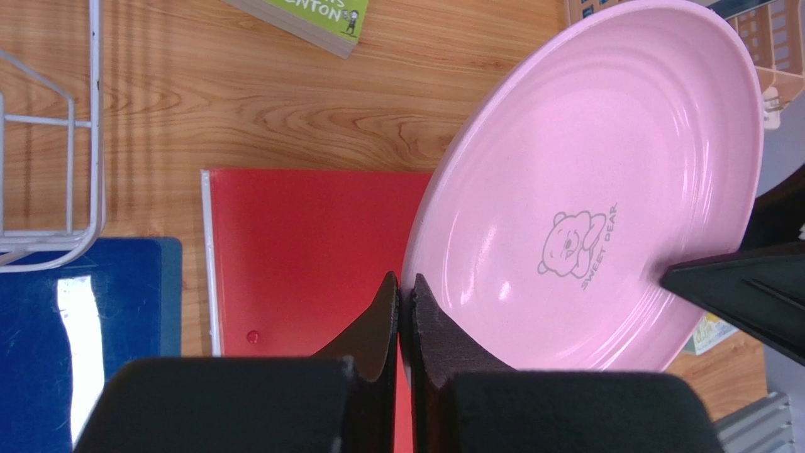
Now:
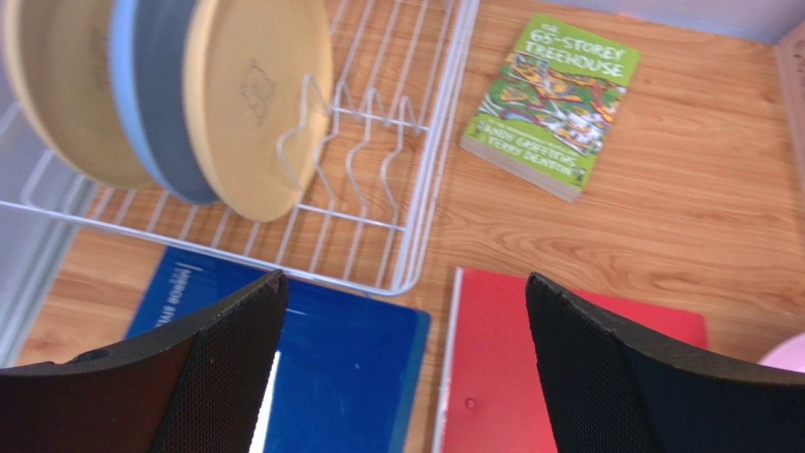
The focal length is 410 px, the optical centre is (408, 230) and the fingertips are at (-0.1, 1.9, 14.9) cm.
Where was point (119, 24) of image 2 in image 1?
out of view
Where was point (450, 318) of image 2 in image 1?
[206, 240]
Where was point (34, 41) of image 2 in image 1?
out of view
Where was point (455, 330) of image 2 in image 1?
[214, 258]
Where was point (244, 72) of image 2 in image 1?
out of view
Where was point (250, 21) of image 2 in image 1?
out of view
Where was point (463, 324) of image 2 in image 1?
[223, 248]
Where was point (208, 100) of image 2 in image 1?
out of view
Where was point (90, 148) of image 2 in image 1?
out of view
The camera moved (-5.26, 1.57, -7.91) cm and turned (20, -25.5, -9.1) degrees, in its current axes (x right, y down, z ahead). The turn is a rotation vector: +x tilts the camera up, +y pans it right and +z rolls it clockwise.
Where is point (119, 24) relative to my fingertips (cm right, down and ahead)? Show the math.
Same point in image 1: out of view, so can't triangulate
Depth ≈ 22.2 cm
Right of the camera ≈ -15.9 cm
Down from the camera ≈ -11.3 cm
From the fingertips = (right, down, depth) - fingertips = (-15.9, -11.3, 22.2) - (-0.1, 1.9, 14.9) = (-15.8, -13.2, 7.3) cm
Would closing now pinch that exact spot? no
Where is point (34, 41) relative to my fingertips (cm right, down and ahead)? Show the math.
Same point in image 1: out of view, so can't triangulate
Depth ≈ 22.8 cm
Right of the camera ≈ -21.0 cm
Down from the camera ≈ -10.6 cm
From the fingertips = (right, down, depth) - fingertips = (-21.0, -10.6, 22.8) - (-0.1, 1.9, 14.9) = (-20.9, -12.5, 7.9) cm
Would closing now pinch that exact spot? no
